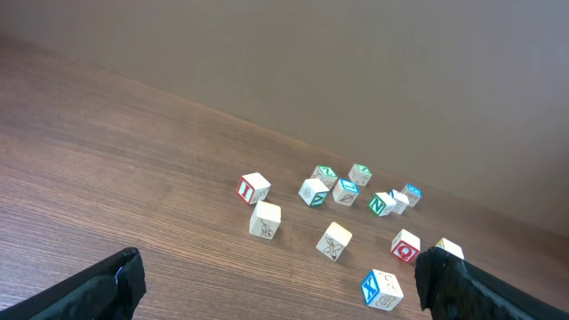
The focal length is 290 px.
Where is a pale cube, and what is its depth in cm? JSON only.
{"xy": [334, 240], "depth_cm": 35.7}
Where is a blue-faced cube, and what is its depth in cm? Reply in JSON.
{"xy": [382, 292], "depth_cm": 31.1}
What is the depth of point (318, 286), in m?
0.321
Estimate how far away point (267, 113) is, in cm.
61.5
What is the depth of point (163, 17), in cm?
52.0
